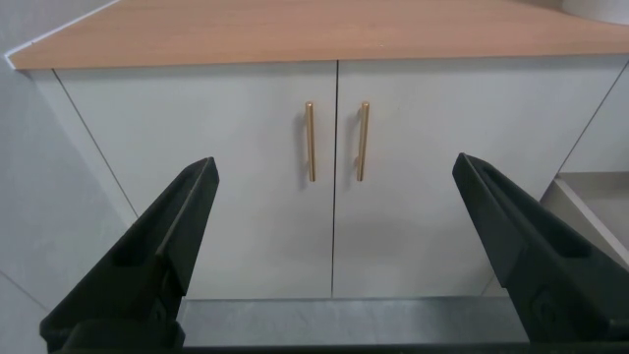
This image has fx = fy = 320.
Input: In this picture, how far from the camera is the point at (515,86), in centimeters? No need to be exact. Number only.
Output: 45
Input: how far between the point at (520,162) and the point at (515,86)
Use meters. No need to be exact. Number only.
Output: 0.16
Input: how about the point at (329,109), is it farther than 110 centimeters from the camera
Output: No
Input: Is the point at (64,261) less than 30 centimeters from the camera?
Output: No
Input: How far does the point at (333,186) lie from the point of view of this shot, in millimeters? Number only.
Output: 591
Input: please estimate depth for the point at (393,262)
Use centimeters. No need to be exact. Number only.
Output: 76
